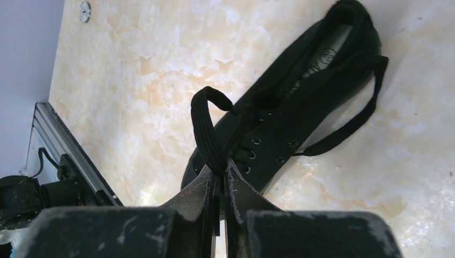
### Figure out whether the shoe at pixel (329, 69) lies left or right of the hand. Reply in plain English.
Right for the shoe at pixel (329, 69).

